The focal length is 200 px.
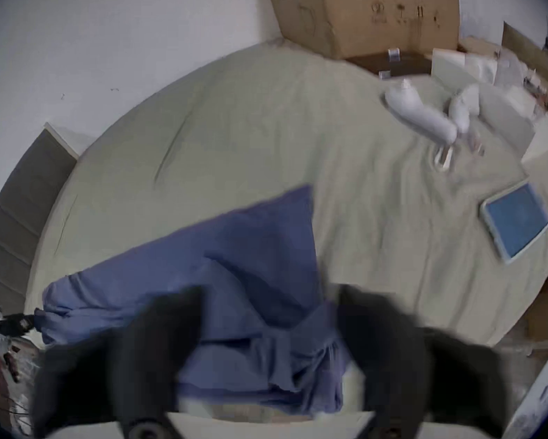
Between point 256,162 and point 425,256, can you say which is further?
point 256,162

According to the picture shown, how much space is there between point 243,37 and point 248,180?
3.060ft

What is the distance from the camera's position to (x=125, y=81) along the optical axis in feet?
2.170

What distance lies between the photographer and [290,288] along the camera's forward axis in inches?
6.61

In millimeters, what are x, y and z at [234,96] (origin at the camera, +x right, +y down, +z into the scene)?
(-88, -280, 386)

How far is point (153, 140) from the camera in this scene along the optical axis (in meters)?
0.405

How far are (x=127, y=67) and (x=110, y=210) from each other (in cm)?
89.8

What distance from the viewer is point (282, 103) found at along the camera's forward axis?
31.4 cm

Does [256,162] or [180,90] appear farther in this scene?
[180,90]

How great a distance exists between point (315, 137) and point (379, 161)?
3.65 inches

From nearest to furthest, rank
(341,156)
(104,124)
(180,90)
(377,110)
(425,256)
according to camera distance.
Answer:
(425,256), (341,156), (377,110), (180,90), (104,124)

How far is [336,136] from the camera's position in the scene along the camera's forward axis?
0.787 ft

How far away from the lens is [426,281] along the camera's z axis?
0.137 meters

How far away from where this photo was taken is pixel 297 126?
270mm

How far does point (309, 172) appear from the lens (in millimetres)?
224

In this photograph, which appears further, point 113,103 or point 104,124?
point 104,124

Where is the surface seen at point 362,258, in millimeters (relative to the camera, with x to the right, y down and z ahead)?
(79, 35, 165)

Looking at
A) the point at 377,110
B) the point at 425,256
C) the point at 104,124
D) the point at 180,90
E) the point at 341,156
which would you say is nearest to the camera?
the point at 425,256

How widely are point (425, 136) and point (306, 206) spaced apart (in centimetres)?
20.2

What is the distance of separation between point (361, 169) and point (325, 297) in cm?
14.4

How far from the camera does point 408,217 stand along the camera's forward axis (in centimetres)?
16.8

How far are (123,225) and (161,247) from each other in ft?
0.415

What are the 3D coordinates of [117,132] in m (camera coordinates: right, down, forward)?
(-0.694, -0.370, 0.631)
